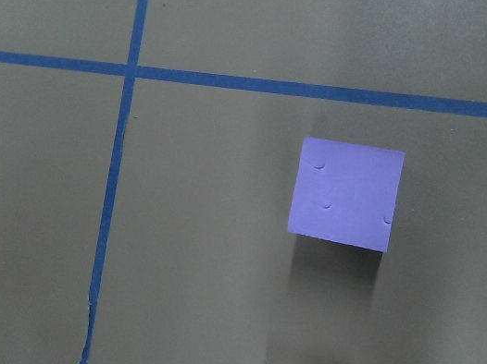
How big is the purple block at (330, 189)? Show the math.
Physical span ~ 6.0 cm
Opposite edges: (295, 183), (394, 202)
Span in the image = sqrt((394 - 295)**2 + (202 - 183)**2) = 101 px
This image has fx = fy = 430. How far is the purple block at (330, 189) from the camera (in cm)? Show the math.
Depth = focal length * physical span / span in the image = 430 * 6.0 / 101 = 25.5 cm
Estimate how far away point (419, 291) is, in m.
0.30
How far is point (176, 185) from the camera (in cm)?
34.9
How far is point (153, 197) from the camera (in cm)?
35.4
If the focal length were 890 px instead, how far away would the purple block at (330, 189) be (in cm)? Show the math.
Depth = focal length * physical span / span in the image = 890 * 6.0 / 101 = 52.9 cm
